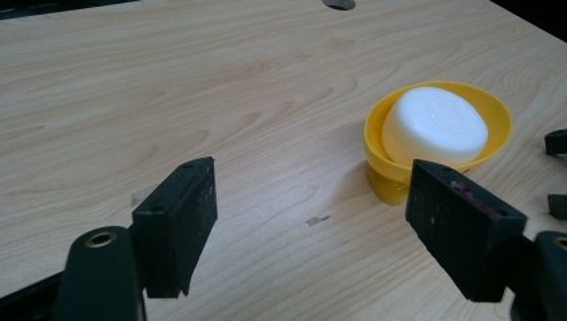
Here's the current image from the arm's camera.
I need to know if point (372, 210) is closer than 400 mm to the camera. yes
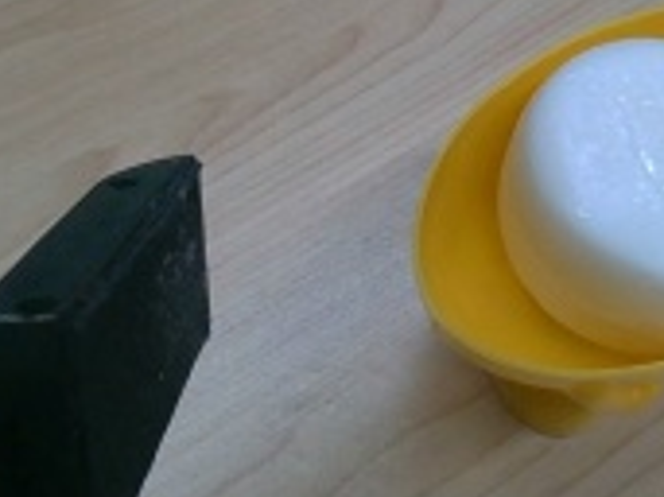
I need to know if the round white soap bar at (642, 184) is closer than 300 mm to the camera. yes
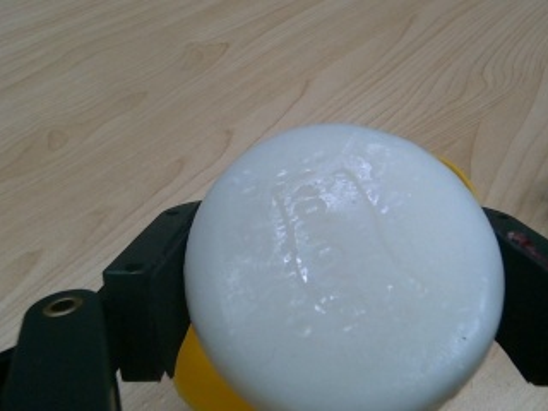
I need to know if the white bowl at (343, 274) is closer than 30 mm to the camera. no
